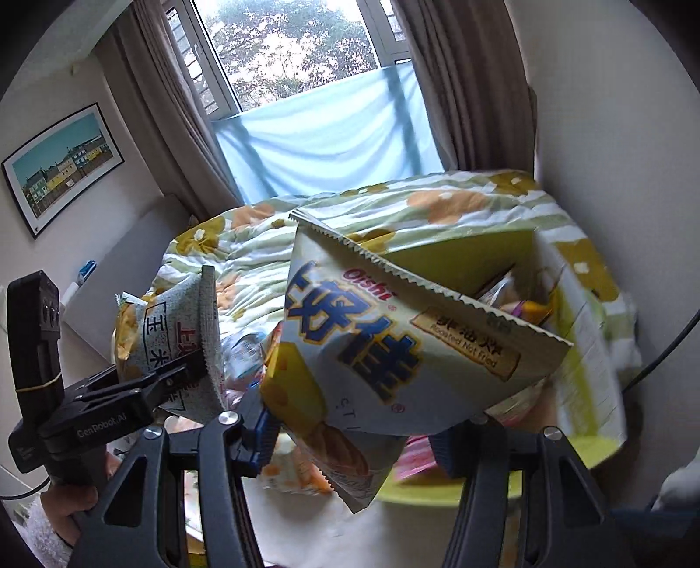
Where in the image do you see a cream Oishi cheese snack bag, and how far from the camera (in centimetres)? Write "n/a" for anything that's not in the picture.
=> 394,345, 6.7 cm
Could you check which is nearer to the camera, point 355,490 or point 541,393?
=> Should be point 355,490.
